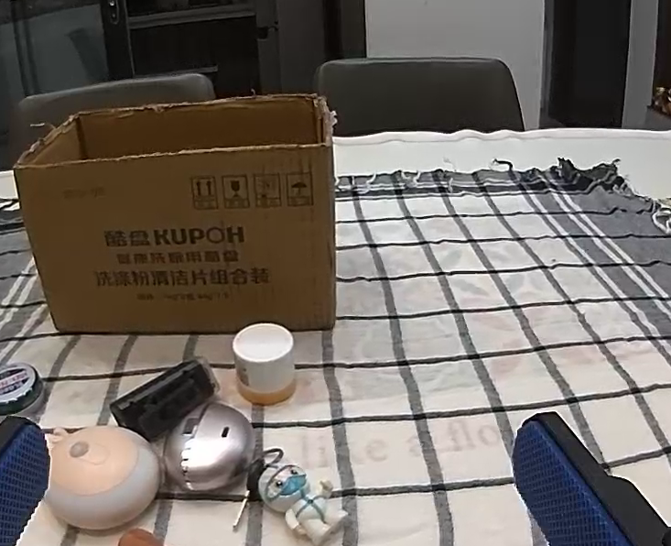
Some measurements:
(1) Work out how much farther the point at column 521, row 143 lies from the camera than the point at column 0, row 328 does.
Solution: 41.6 cm.
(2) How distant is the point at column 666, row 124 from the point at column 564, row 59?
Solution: 100.7 cm.
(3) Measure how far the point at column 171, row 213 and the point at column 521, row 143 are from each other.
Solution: 65.0 cm.
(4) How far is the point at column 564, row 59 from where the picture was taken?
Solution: 318.5 cm.
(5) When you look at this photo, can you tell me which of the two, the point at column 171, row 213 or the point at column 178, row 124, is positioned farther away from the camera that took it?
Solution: The point at column 178, row 124.
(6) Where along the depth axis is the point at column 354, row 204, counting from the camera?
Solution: 64.1 cm.
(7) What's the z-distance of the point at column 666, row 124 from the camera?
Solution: 240.7 cm.
